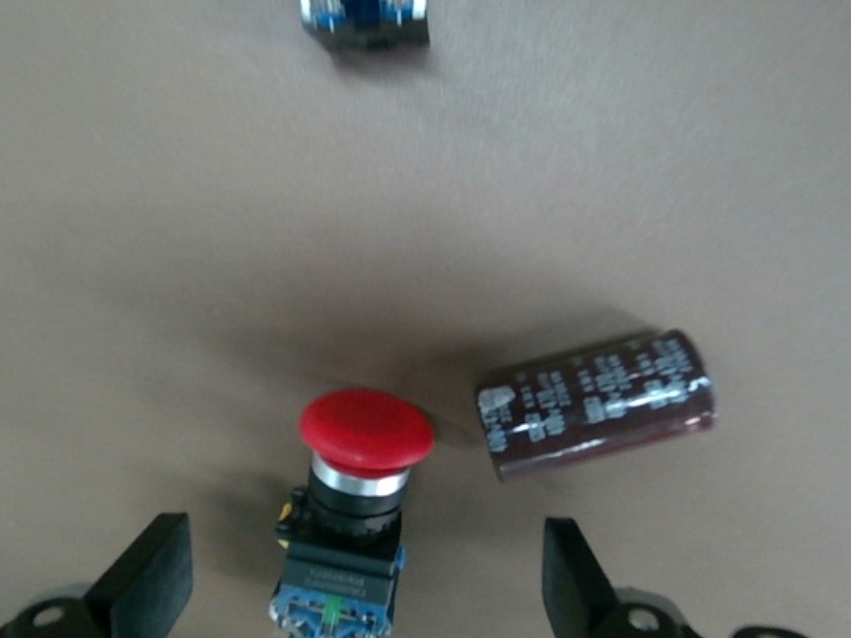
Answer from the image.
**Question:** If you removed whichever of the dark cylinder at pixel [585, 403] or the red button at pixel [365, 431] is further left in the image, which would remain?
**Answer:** the dark cylinder

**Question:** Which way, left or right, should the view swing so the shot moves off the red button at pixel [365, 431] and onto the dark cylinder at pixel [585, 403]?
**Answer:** right

